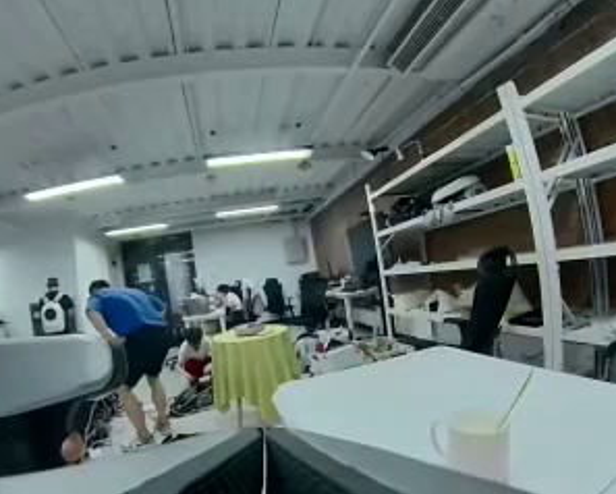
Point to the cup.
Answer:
478,445
